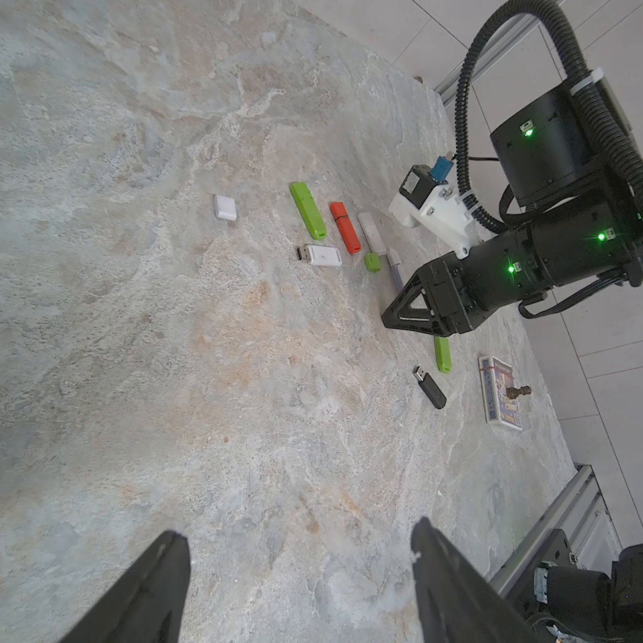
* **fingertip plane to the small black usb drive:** 27.2 cm
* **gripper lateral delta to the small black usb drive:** right 14.3 cm
